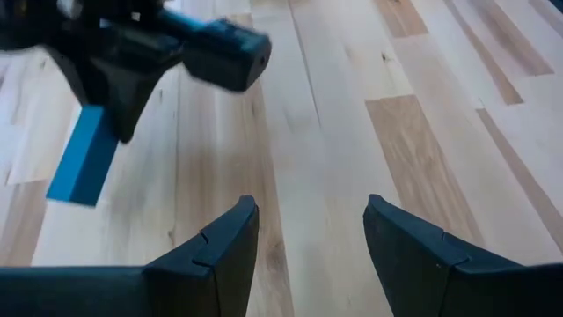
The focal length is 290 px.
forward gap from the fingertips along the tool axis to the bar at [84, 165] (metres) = 0.061
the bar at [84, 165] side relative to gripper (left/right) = left
